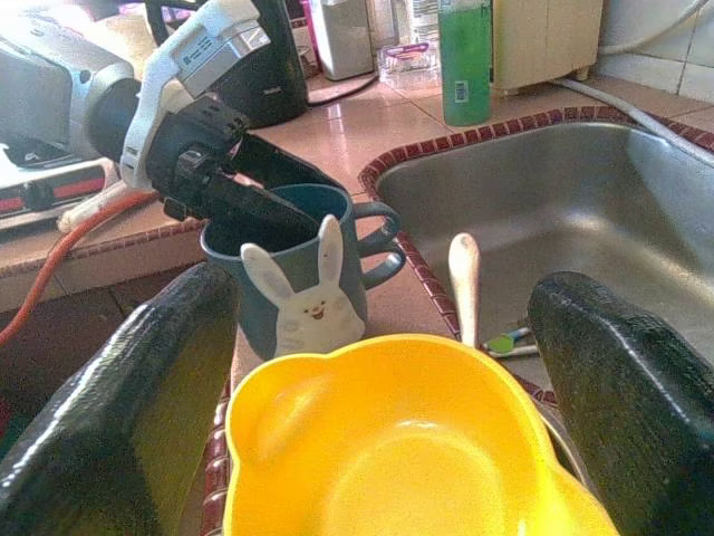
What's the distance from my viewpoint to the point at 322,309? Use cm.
23.6
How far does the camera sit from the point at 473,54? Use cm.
53.1
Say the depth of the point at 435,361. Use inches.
6.8
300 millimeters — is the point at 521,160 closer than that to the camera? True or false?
false
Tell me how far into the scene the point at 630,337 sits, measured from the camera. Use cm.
6.8
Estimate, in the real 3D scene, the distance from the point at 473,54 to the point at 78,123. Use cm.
43.8
